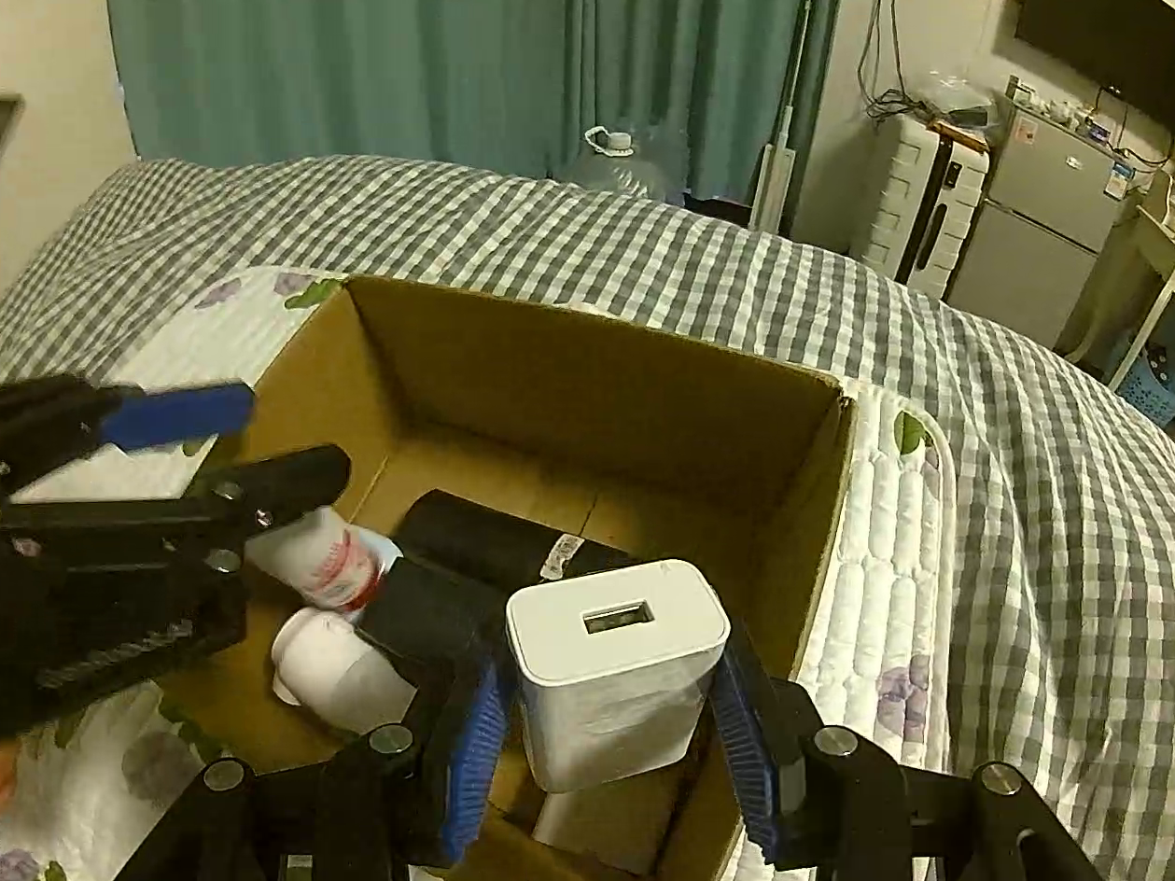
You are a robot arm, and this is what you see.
Query: Making a collage where they overlap and the real depth order is kept, which of the white charger or the black cylinder seen at (511, 546) goes behind?
Result: The black cylinder.
Query: A list sorted from nearest to farthest from the camera puts the black cylinder seen at (511, 546) before the white charger. Is that order wrong or correct?
Result: Wrong.
